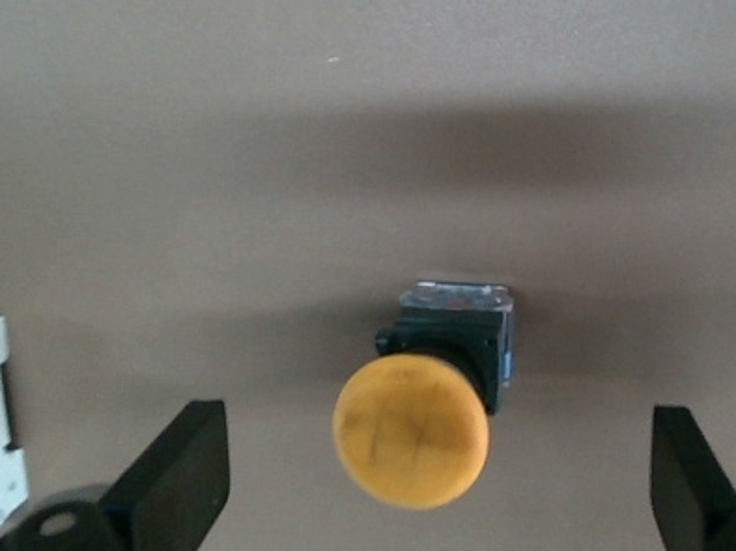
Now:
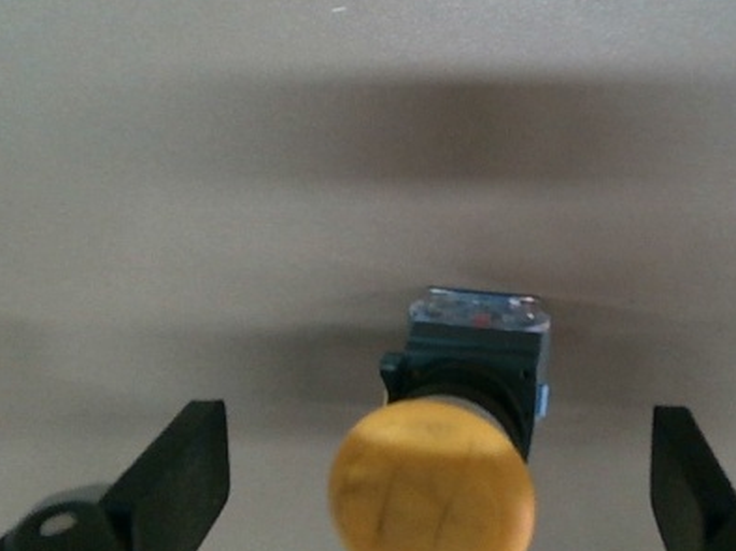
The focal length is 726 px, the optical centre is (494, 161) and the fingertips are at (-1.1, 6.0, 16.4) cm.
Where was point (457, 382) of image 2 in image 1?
[433, 347]
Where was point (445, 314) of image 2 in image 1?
[428, 301]
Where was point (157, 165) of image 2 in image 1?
[193, 190]
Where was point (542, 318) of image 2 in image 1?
[507, 301]
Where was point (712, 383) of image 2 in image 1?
[653, 352]
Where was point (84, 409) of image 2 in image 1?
[142, 396]
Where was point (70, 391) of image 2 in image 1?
[129, 380]
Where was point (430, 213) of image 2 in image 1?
[418, 221]
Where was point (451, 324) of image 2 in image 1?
[432, 307]
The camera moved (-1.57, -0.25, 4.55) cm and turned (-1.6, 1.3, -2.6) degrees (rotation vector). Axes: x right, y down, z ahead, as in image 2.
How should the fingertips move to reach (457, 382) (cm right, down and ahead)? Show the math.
In image 1: (433, 347)
Lens distortion: small
Without the rotation = (433, 347) rotated by (1.6, -1.3, 2.6) degrees = (409, 323)
Shift in y = 323 - 382 = -59 px
Pixels from centre = 323 - 161 = 162 px
Depth = (focal length × move down - pixels from centre × move ahead) / shift = (726 × (-0.25) - 162 × 4.55) / (-59) = (-181.5 - 737.1) / (-59) = -918.6 / (-59) = 15.6 cm
Right of the camera = (x - centre x) × depth / focal length = (457 - 494) × 15.6 / 726 = -0.8 cm
Down from the camera = (y - centre y) × depth / focal length = (382 - 161) × 15.6 / 726 = 4.7 cm
From the fingertips = (right, down, depth) - fingertips = (-0.8, 4.7, 15.6) - (-1.1, 6.0, 16.4) = (0.3, -1.3, -0.8) cm
If I closed now, would that point be between the fingertips? maybe
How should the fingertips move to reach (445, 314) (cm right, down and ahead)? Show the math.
In image 1: (428, 301)
Lens distortion: small
Without the rotation = (428, 301) rotated by (1.6, -1.3, 2.6) degrees = (406, 277)
Shift in x = 406 - 445 = -39 px
Pixels from centre = 406 - 494 = -88 px
Depth = (focal length × move right - pixels from centre × move ahead) / shift = (726 × (-1.57) - (-88) × 4.55) / (-39) = (-1139.82 - (-400.4)) / (-39) = -739.42 / (-39) = 19.0 cm
Right of the camera = (x - centre x) × depth / focal length = (445 - 494) × 19.0 / 726 = -1.3 cm
Down from the camera = (y - centre y) × depth / focal length = (314 - 161) × 19.0 / 726 = 4.0 cm
From the fingertips = (right, down, depth) - fingertips = (-1.3, 4.0, 19.0) - (-1.1, 6.0, 16.4) = (-0.2, -2.0, 2.6) cm
If I closed now, would that point be between the fingertips? no
